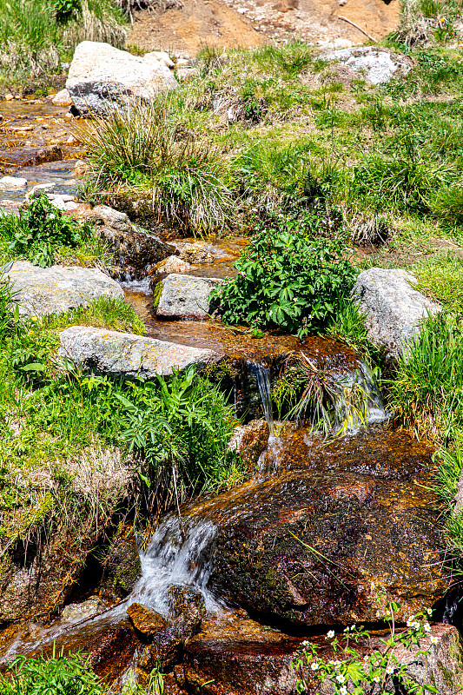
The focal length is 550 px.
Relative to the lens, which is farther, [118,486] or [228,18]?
[228,18]

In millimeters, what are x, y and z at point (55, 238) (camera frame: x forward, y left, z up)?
(6117, 1971, 1219)

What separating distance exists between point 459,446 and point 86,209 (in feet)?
18.1

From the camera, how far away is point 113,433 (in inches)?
169

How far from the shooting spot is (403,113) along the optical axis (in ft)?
30.3

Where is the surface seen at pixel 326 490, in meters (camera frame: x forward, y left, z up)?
(4.12, -0.71, -1.08)

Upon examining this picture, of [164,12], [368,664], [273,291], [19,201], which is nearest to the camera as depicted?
[368,664]

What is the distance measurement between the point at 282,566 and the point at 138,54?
46.4 ft

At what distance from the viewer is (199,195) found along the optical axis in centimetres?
770

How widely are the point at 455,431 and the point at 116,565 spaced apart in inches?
112

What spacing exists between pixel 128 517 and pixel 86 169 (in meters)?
6.37

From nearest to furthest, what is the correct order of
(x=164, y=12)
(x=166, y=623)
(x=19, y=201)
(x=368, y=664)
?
(x=368, y=664), (x=166, y=623), (x=19, y=201), (x=164, y=12)

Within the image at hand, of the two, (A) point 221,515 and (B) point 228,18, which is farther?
(B) point 228,18

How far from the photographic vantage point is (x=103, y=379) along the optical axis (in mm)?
4535

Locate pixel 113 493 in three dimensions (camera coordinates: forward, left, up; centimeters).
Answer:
(414, 89, -110)

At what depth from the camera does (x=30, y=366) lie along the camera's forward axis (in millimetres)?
4543

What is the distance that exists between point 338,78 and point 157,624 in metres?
10.7

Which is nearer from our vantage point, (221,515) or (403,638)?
(403,638)

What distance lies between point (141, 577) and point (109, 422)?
1197mm

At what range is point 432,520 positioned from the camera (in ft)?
12.6

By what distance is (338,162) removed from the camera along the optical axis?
845 cm

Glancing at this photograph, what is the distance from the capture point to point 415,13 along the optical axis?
12.2 m

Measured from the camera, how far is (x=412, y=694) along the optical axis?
2.96m
